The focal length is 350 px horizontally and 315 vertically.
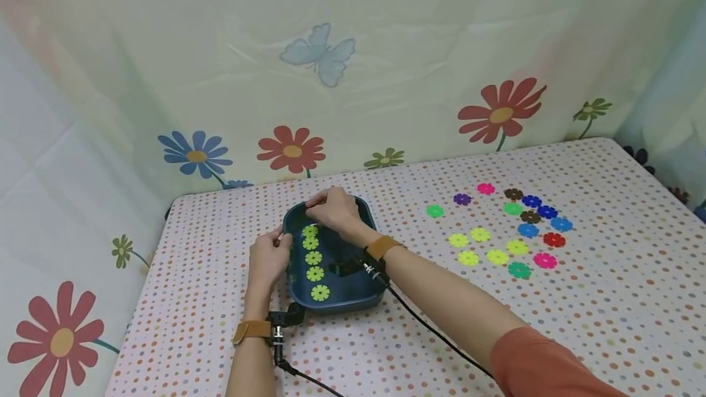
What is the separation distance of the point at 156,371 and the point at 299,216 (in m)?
0.389

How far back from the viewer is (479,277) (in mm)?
623

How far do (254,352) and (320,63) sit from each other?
509 mm

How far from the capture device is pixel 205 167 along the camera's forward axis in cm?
77.5

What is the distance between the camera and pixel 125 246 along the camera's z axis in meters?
0.650

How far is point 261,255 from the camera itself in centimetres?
57.0

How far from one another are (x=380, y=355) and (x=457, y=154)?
508mm

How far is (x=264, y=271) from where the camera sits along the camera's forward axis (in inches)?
21.34

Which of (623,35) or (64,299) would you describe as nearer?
(64,299)

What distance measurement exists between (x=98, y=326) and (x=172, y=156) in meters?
0.398

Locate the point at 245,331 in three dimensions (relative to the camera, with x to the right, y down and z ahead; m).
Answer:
(-0.150, 0.207, 0.483)

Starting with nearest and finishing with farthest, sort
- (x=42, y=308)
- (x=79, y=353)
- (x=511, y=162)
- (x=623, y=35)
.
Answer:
(x=42, y=308), (x=79, y=353), (x=623, y=35), (x=511, y=162)

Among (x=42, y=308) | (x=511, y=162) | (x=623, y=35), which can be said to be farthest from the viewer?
(x=511, y=162)

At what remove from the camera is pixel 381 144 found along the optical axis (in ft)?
2.593

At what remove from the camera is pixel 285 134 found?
0.723m

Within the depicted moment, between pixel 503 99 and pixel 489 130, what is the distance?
7.9cm

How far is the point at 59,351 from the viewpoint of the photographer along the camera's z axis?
0.468 meters

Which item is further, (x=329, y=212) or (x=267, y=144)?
(x=267, y=144)

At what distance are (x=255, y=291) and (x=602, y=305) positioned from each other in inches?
20.16

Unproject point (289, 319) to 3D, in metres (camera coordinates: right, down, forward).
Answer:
(-0.098, 0.204, 0.534)

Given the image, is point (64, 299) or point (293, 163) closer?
point (64, 299)

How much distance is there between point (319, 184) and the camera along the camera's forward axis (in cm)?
83.3

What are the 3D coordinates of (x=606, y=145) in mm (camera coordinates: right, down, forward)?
(529, -125, 822)
